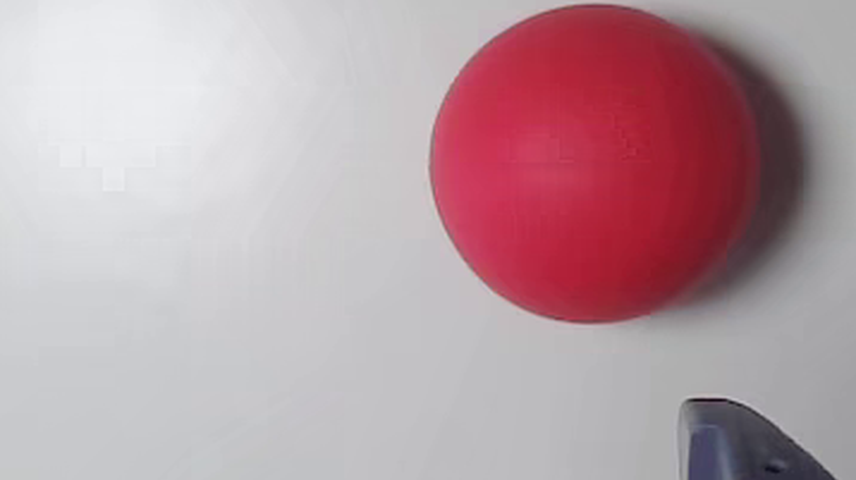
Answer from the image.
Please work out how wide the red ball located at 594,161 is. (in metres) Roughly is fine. About 0.06 m.
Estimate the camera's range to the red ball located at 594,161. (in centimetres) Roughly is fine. About 22 cm.
